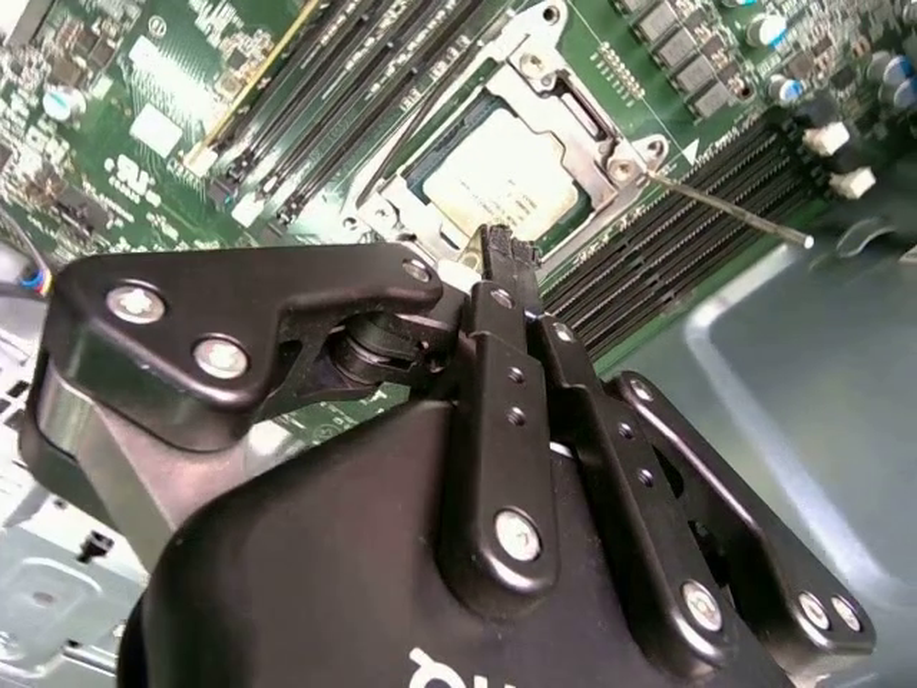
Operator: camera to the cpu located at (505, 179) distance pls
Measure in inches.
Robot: 7.5 in
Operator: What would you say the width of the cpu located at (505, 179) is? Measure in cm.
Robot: 4.2 cm
